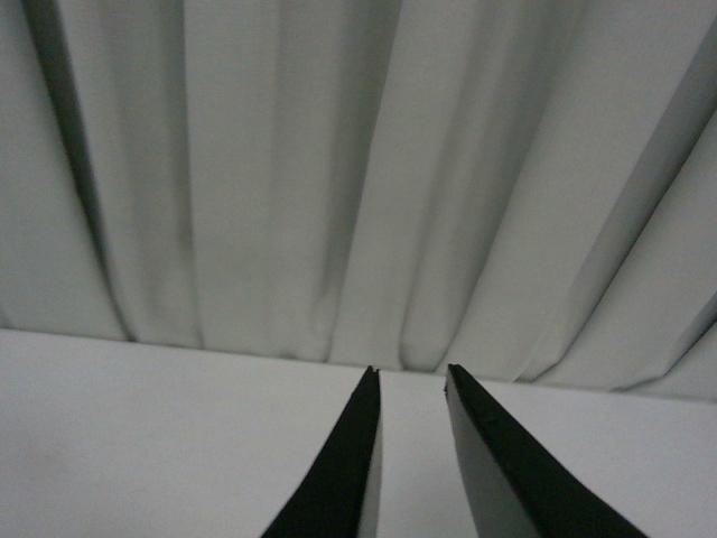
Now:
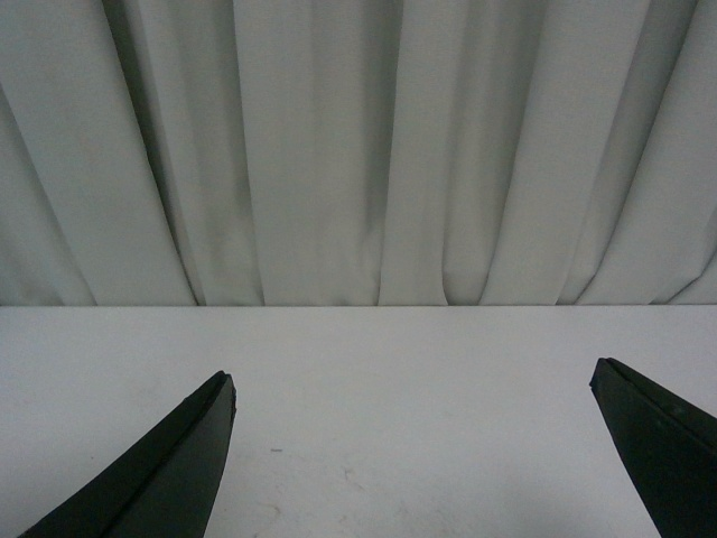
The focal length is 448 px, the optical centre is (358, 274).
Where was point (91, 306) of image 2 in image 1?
[3, 329]
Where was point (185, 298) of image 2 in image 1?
[114, 332]
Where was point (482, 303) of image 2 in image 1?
[437, 372]
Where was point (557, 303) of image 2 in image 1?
[515, 380]
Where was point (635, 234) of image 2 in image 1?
[607, 332]
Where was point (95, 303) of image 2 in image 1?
[8, 325]
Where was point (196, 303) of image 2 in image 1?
[127, 338]
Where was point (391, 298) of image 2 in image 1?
[342, 358]
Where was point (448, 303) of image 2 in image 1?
[403, 368]
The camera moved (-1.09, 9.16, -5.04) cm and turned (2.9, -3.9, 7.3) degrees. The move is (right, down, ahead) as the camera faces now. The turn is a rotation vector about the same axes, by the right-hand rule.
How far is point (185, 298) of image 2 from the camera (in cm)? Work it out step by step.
Match in image 1: (114, 332)
Lens distortion: small
Without the rotation = (114, 332) rotated by (-2.9, 3.9, -7.3) degrees = (160, 381)
Disparity in y = 381 - 298 = 83 px
Pixels from centre = 381 - 274 = 107 px
Depth = (focal length * move down - pixels from centre * move ahead) / disparity = (448 * 9.16 - 107 * (-5.04)) / 83 = (4103.68 - (-539.28)) / 83 = 4642.96 / 83 = 55.9 cm
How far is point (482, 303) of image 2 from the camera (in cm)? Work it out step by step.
Match in image 1: (437, 372)
Lens distortion: small
Without the rotation = (437, 372) rotated by (-2.9, 3.9, -7.3) degrees = (484, 385)
Disparity in y = 385 - 303 = 82 px
Pixels from centre = 385 - 274 = 111 px
Depth = (focal length * move down - pixels from centre * move ahead) / disparity = (448 * 9.16 - 111 * (-5.04)) / 82 = (4103.68 - (-559.44)) / 82 = 4663.12 / 82 = 56.9 cm
